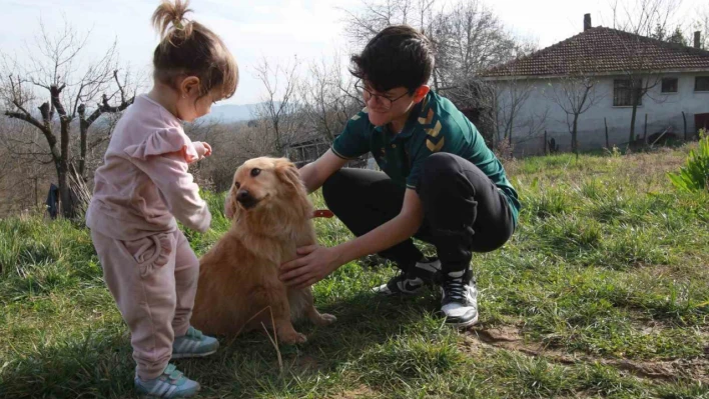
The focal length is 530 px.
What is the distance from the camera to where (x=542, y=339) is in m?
2.48

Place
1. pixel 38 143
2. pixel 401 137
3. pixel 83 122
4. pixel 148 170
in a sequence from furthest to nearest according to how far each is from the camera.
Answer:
pixel 38 143 > pixel 83 122 > pixel 401 137 > pixel 148 170

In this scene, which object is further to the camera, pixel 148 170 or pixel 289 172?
pixel 289 172

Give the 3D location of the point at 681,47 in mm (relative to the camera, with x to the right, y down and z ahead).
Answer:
(17661, -8222, 28375)

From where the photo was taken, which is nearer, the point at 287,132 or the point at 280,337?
the point at 280,337

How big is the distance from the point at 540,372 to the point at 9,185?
1178 inches

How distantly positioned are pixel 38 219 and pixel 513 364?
4.88 meters

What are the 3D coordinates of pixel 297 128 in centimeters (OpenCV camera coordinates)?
(-271, -341, 2517)

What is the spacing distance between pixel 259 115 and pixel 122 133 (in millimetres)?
24445

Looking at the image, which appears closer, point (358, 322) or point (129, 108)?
point (129, 108)

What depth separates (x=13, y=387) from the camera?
6.98 ft

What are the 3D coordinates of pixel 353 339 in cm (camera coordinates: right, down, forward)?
(0, 68, 253)

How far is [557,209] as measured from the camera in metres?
4.63

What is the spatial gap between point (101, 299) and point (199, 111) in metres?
1.88

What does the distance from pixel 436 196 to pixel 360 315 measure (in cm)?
81

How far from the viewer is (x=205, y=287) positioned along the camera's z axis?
2586 mm

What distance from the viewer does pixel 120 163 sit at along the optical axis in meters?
1.95

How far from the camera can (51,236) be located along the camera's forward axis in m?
4.31

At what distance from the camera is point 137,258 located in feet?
6.45

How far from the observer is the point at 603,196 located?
4.91 m

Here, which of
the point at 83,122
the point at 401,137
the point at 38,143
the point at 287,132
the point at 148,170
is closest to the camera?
the point at 148,170

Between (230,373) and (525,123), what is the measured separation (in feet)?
84.7

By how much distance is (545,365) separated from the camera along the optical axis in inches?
85.2
